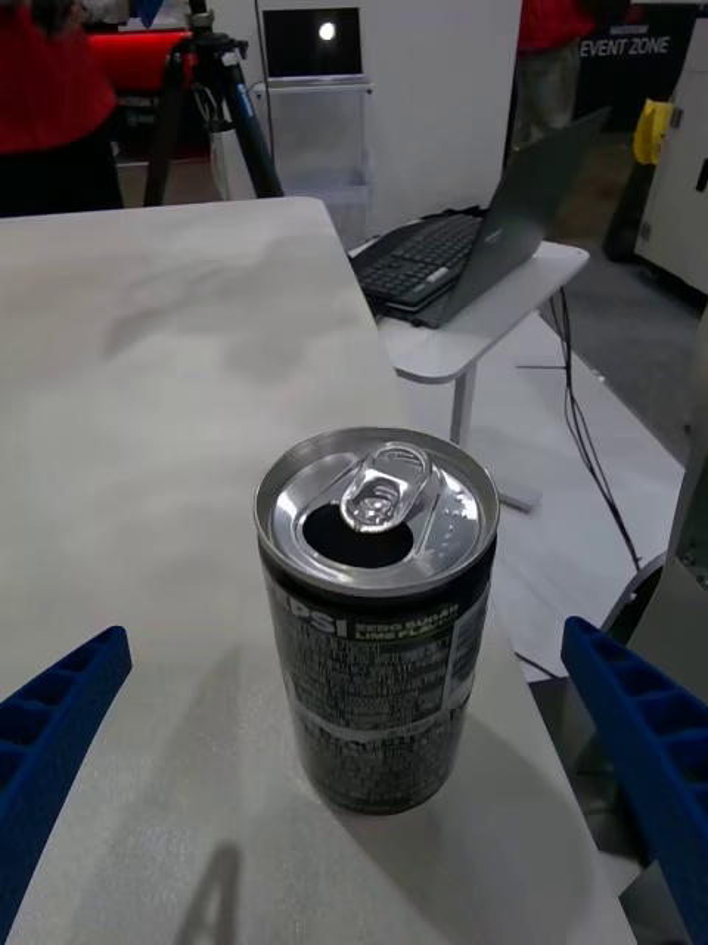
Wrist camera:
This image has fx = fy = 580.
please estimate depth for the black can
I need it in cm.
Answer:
11.0 cm
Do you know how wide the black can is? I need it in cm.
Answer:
4.8 cm
